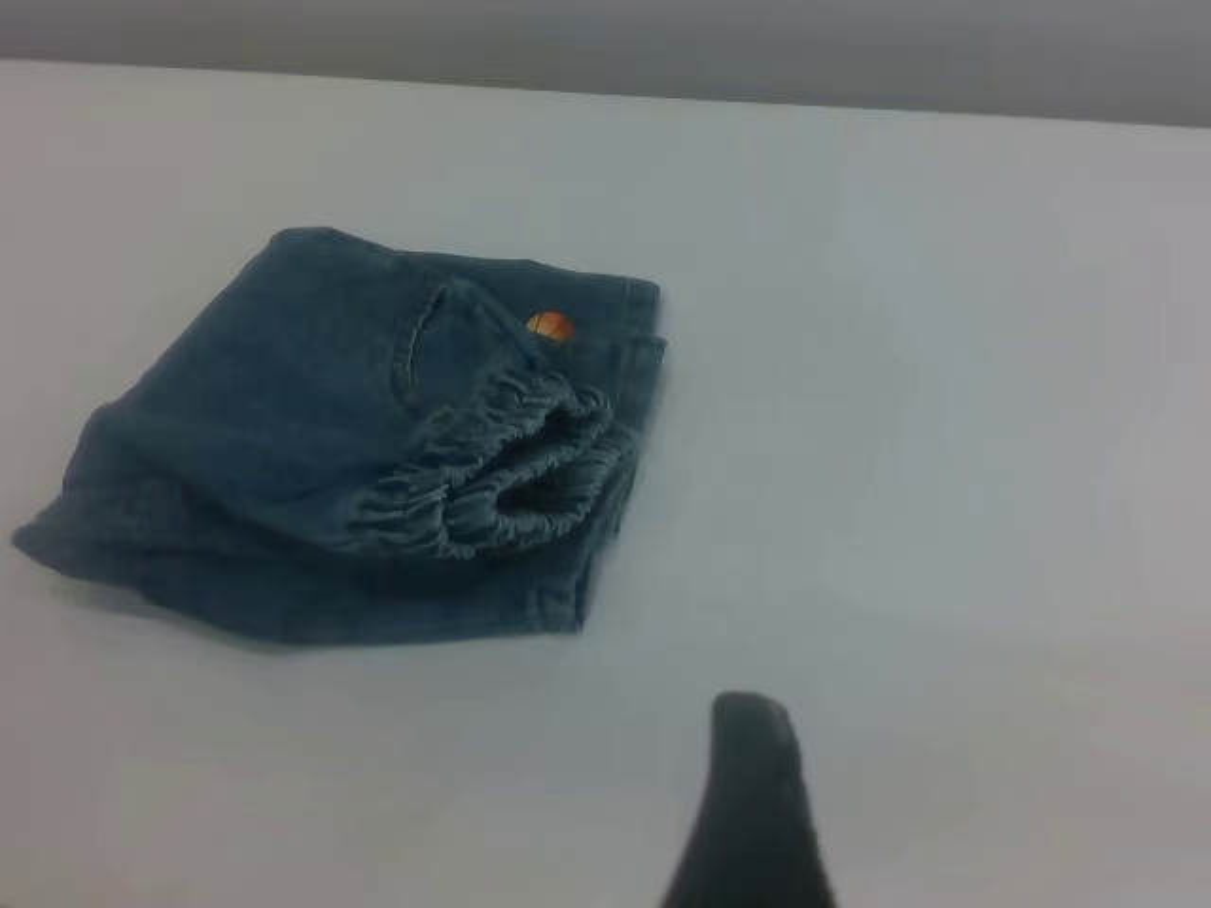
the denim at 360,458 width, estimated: 26 cm
